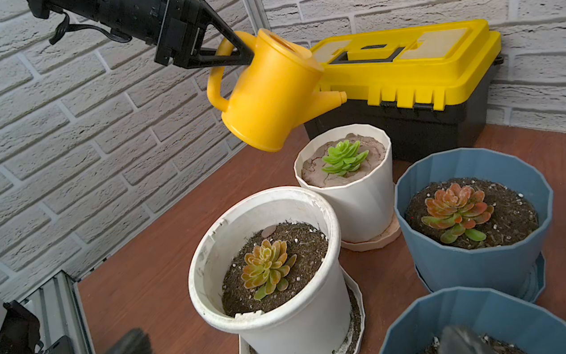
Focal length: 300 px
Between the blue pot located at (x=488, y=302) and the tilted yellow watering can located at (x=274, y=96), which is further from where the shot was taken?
Ranking the tilted yellow watering can located at (x=274, y=96) and the blue pot located at (x=488, y=302) by depth, the farther comes out as the tilted yellow watering can.
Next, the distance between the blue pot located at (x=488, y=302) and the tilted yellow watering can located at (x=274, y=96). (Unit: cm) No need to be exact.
The distance separating the blue pot located at (x=488, y=302) and the tilted yellow watering can located at (x=274, y=96) is roughly 29cm.
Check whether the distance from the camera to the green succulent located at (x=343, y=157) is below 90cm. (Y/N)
Y
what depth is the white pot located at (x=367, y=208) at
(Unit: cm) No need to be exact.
The white pot located at (x=367, y=208) sits 39cm from the camera.
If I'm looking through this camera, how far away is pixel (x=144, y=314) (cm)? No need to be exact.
The estimated depth of pixel (x=144, y=314) from the camera is 52cm.
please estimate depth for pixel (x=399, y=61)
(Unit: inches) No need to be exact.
From the viewpoint of this photo, pixel (x=399, y=61) is 17in away.
